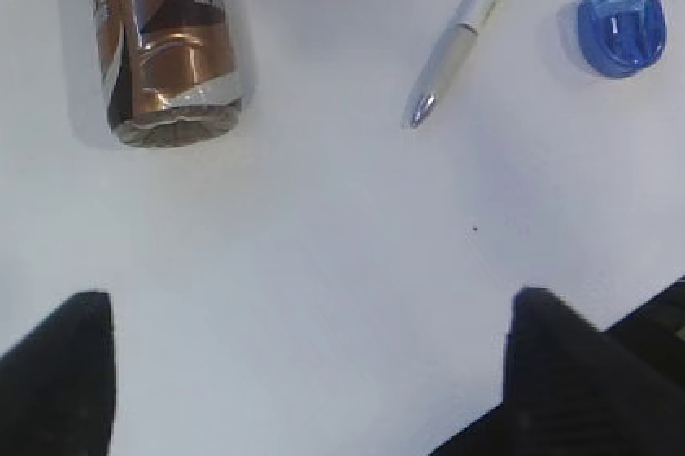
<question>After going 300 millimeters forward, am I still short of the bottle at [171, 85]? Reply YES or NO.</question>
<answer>NO</answer>
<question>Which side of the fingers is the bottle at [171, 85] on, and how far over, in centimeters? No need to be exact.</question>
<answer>About 5 centimeters left, I think.</answer>
